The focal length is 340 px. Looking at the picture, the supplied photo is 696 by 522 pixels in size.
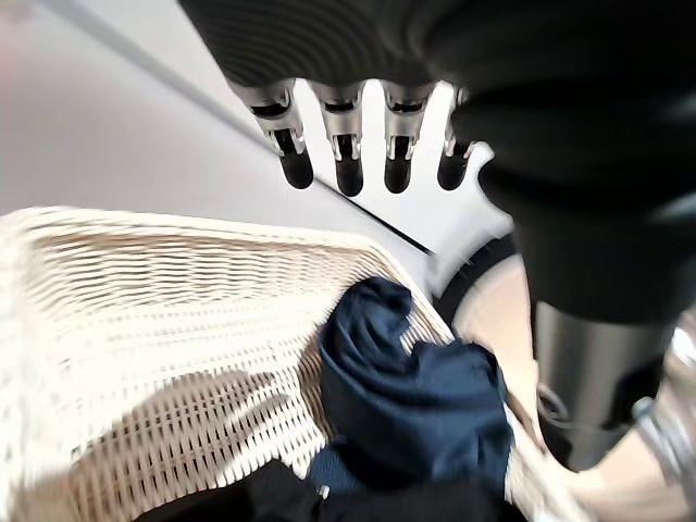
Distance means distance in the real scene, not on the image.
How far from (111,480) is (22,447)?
0.05 metres

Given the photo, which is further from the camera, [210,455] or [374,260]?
[374,260]

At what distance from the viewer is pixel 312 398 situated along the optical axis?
0.918 ft

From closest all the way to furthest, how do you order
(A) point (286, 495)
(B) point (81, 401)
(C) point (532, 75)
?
1. (C) point (532, 75)
2. (A) point (286, 495)
3. (B) point (81, 401)

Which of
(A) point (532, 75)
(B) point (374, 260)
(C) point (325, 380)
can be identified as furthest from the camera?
(B) point (374, 260)

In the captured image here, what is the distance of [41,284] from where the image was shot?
20.0 centimetres

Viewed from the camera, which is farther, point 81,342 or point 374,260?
point 374,260

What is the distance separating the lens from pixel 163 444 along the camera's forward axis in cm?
19.9

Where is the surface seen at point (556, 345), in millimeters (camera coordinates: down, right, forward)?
(14, 44, 75)

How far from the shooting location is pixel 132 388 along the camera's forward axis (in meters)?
0.21

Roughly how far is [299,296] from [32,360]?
20.4 cm

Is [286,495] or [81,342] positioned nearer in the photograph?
[286,495]

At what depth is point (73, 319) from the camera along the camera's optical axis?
21.2 cm

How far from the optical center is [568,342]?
0.07 m

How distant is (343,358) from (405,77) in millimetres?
211

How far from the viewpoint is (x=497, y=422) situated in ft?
0.87

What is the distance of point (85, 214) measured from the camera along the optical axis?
0.21 meters

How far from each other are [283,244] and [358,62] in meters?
0.25

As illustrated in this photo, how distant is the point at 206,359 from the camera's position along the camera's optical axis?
0.25m

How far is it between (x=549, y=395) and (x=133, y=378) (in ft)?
0.75

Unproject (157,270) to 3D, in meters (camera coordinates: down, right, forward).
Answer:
(-0.008, -0.146, 0.251)

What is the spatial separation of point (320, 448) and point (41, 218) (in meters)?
0.23

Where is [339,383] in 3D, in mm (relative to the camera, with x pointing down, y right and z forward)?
(78, -12, 258)
